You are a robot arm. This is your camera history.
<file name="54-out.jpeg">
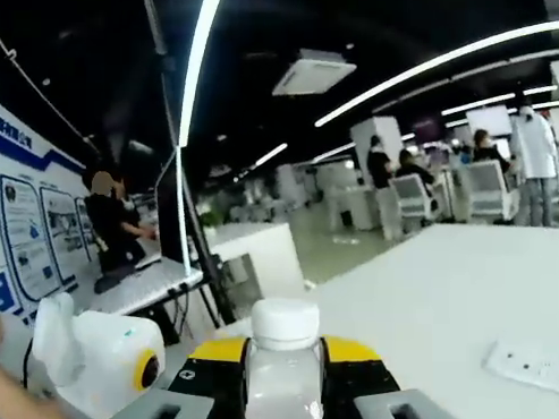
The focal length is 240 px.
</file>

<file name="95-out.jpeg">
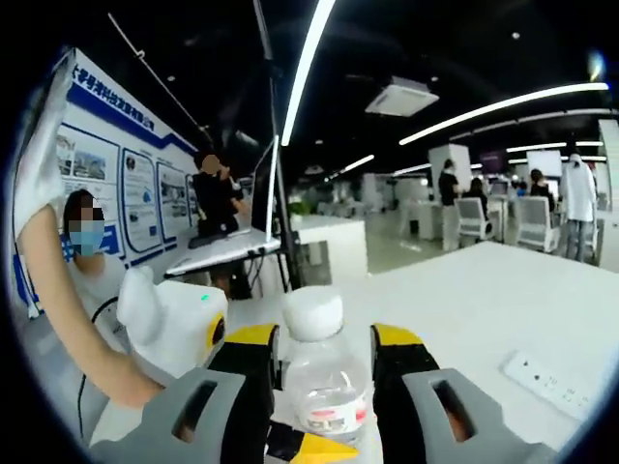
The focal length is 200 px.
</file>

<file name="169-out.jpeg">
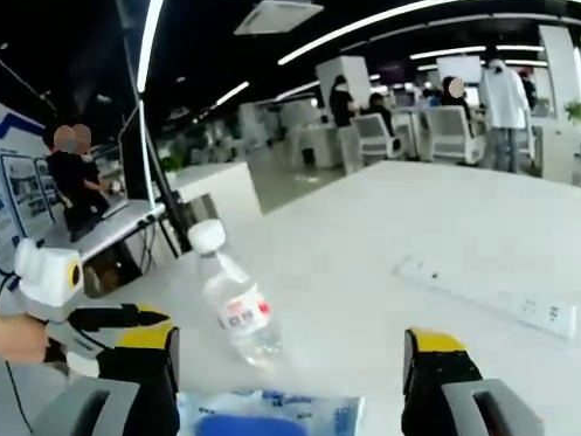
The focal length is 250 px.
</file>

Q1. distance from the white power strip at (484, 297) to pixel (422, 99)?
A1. ~137.8 inches

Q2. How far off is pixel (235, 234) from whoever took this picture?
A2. ~25.4 inches

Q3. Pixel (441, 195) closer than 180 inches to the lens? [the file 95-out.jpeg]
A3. yes

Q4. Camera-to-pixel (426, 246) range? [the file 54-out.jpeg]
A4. ~24.6 inches

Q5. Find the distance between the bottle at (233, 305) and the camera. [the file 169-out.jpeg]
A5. ~8.4 inches

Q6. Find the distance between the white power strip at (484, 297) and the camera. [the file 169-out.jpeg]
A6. ~9.3 inches

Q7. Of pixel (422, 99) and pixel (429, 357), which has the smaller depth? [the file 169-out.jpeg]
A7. pixel (429, 357)

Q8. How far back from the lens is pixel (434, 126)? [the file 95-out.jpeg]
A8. ~138.6 inches

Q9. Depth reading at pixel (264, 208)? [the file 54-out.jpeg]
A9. ~200.0 inches

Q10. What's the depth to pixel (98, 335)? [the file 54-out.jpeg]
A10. ~3.1 inches

